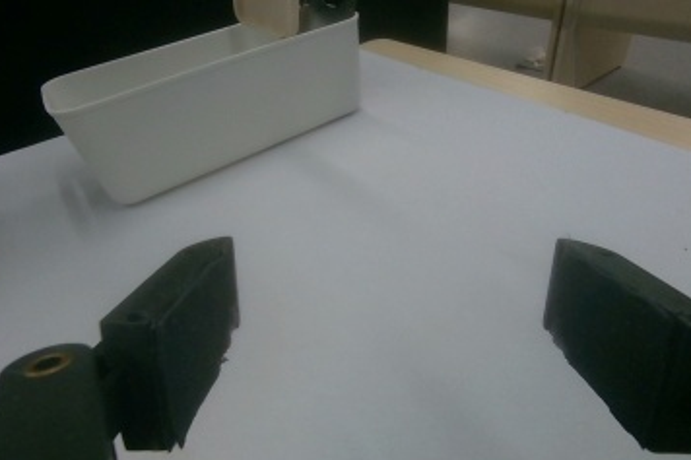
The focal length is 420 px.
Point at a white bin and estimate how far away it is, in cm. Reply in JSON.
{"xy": [167, 111], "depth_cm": 33.8}
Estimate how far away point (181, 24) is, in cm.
63.5
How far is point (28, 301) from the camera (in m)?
0.291
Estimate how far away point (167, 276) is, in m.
0.077
